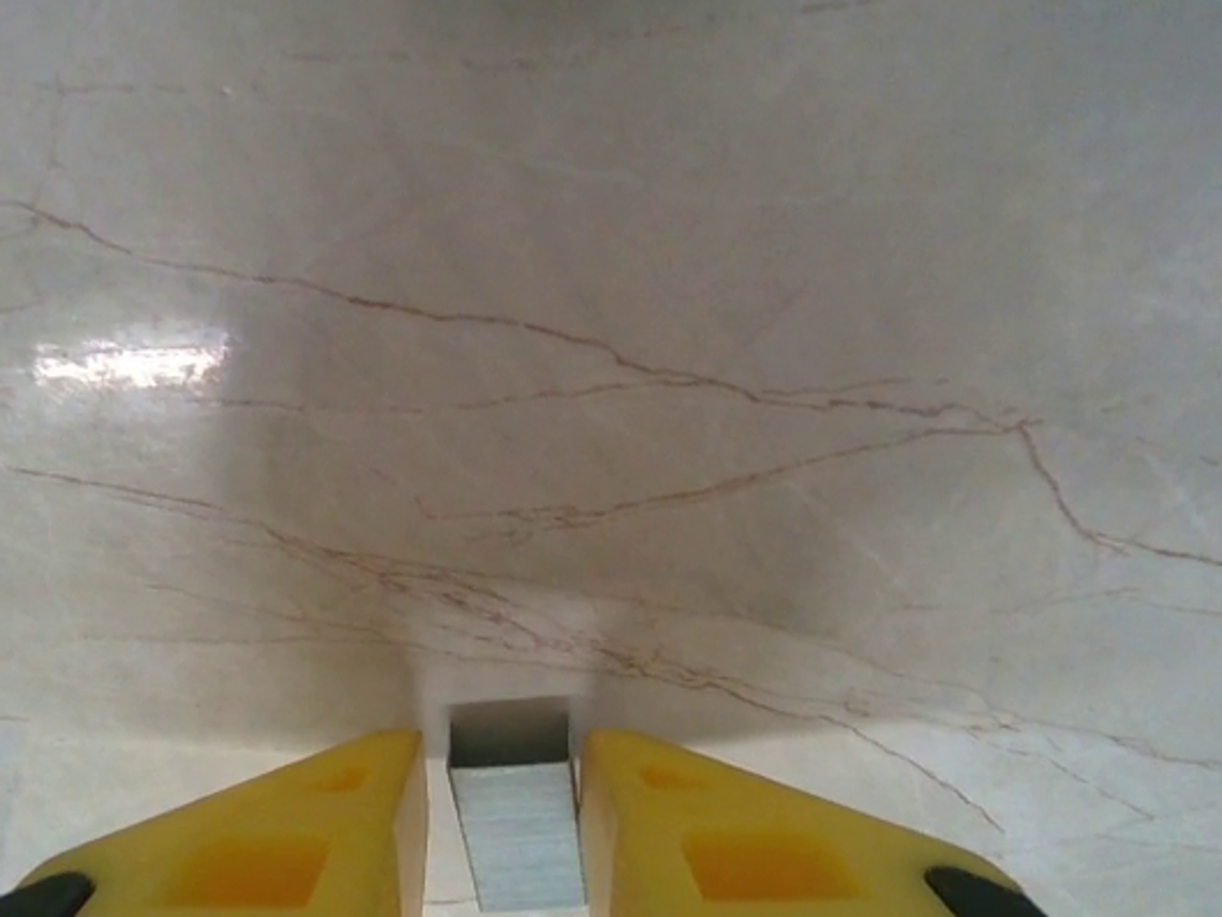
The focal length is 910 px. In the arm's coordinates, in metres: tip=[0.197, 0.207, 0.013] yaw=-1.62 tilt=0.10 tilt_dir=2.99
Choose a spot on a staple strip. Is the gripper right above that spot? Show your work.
Staple strip: at (516, 821)
Where the gripper would land: (500, 766)
Offset right in the image ~ 0.001 m
Offset up in the image ~ -0.009 m
Image right, in the arm's axes = (cos(yaw), sin(yaw)) = (cos(-1.62), sin(-1.62)) = (-0.049, -0.999)
Image up, in the arm's axes = (-sin(yaw), cos(yaw)) = (0.999, -0.049)
Move = offset right * image right + offset up * image up = 0.001 * (-0.049, -0.999) + (-0.009) * (0.999, -0.049) = (-0.009, -0.001) m
Target = tip + move = (0.197, 0.207) + (-0.009, -0.001) = (0.188, 0.206) m
Length of the move = sqrt((-0.009)**2 + (-0.001)**2) = 0.009 m
Lined up (within 0.02 m)? 0.009 < 0.02, so yes
